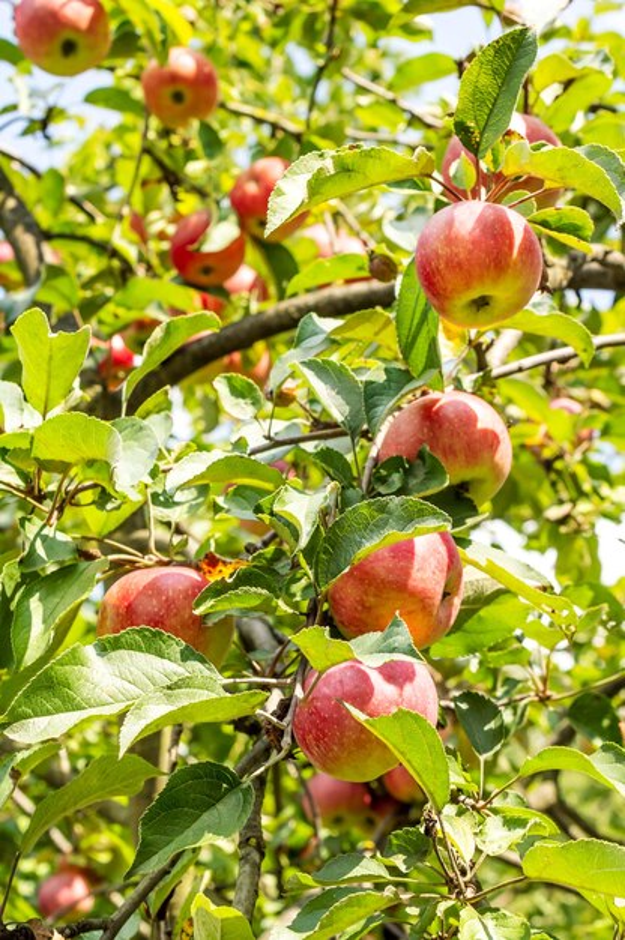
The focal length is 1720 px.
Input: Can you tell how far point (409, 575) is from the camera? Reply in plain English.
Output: Estimated at 34.5 inches.
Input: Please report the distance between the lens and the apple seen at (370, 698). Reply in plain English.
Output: Somewhere near 32.9 inches.
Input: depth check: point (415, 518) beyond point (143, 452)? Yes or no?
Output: no
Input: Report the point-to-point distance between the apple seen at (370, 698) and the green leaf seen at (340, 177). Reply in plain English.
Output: About 10.9 inches.
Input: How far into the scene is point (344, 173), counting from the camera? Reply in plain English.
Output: 35.8 inches from the camera.
